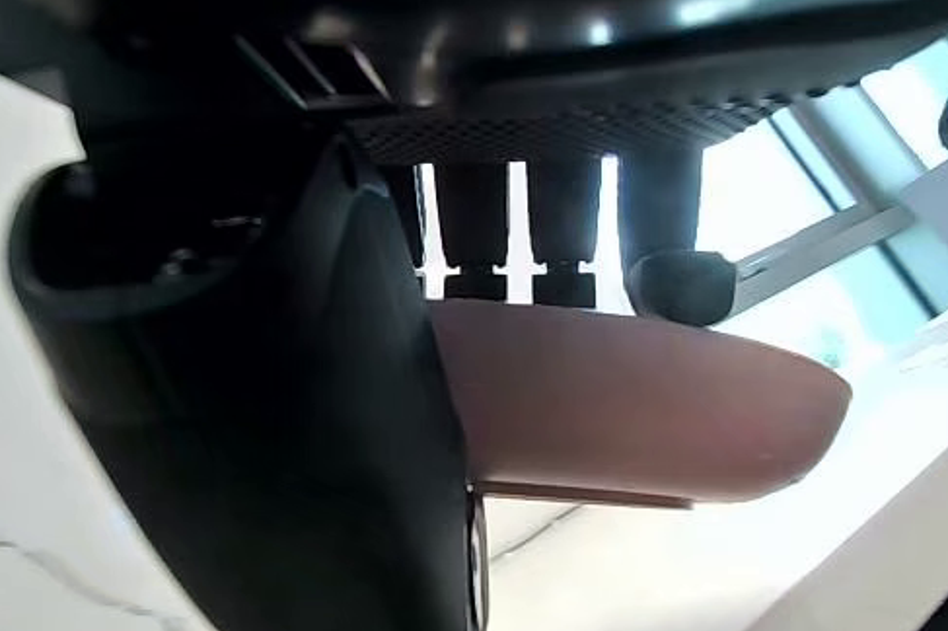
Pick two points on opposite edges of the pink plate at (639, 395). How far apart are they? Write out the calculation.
Real size ≈ 3.2 cm
Endpoints: (632, 502), (644, 320)
Apparent size = sqrt((644 - 632)^2 + (502 - 320)^2) = 182 px
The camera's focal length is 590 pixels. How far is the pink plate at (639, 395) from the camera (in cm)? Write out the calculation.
Depth = focal length * real size / apparent size = 590 * 3.2 / 182 = 10.4 cm
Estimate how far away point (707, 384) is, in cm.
9.7
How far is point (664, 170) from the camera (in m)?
0.106
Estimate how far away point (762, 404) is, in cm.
9.9
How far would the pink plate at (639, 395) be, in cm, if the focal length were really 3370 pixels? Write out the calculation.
Depth = focal length * real size / apparent size = 3370 * 3.2 / 182 = 59.3 cm
